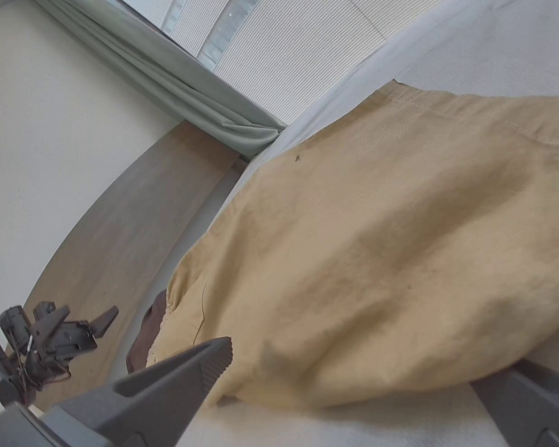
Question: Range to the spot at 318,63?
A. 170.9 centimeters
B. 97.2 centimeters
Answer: B.

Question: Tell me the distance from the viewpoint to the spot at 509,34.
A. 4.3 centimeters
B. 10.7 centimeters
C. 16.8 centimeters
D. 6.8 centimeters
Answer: B.

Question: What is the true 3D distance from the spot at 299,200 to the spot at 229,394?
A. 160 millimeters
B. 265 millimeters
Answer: A.

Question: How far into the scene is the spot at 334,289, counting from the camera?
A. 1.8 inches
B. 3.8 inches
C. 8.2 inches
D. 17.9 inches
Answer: B.

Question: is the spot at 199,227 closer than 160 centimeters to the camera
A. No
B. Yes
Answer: B.

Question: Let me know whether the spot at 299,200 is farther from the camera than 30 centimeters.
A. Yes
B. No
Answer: B.

